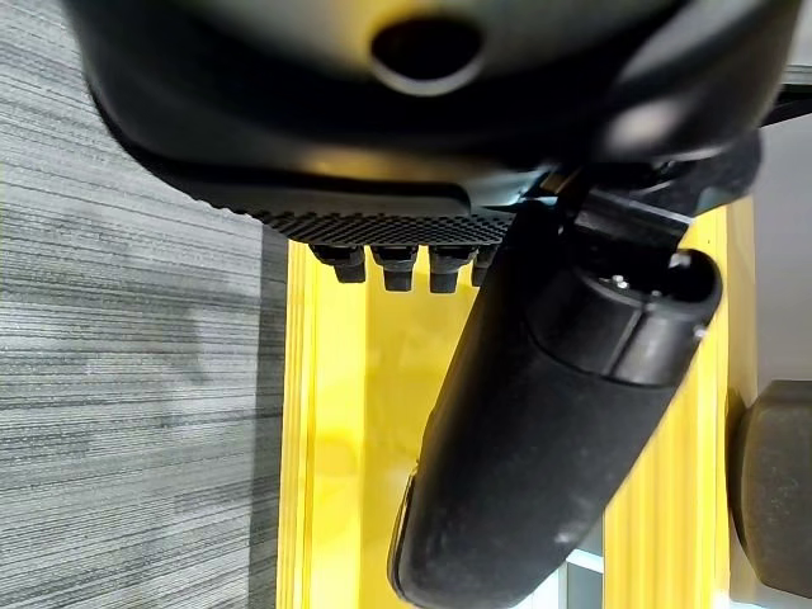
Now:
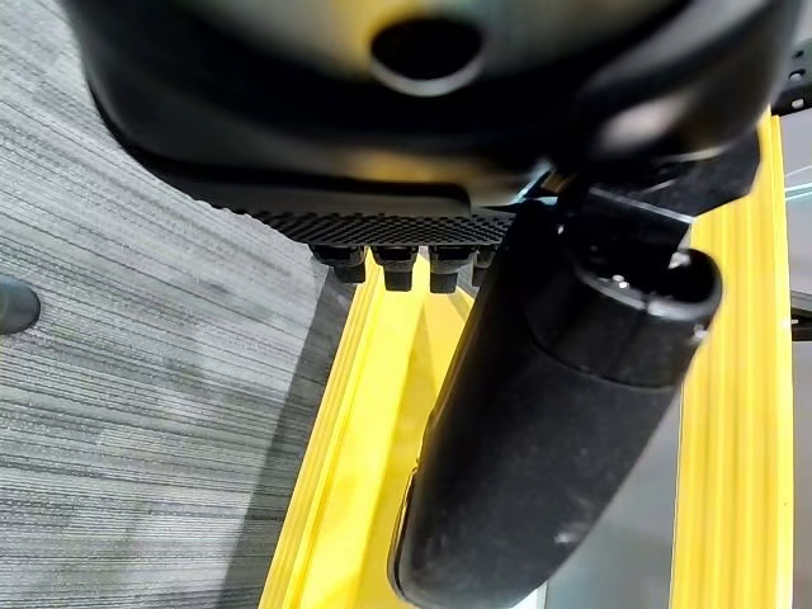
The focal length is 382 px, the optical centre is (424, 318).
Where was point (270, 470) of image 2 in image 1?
[267, 368]
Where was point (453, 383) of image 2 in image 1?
on the gripper
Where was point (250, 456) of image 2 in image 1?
[243, 359]
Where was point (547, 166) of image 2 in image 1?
on the gripper
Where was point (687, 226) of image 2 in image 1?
on the gripper
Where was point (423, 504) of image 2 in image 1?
on the gripper
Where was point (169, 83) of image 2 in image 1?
on the gripper
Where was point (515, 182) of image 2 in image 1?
on the gripper
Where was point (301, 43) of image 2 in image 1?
on the gripper
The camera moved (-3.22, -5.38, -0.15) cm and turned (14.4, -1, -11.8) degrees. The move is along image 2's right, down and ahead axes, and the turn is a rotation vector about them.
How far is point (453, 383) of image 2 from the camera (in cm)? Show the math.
Match in image 1: it moves with the camera, so can't triangulate
Estimated depth ≈ 7.4 cm
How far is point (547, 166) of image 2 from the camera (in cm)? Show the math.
Match in image 1: it moves with the camera, so can't triangulate
Estimated depth ≈ 5.5 cm
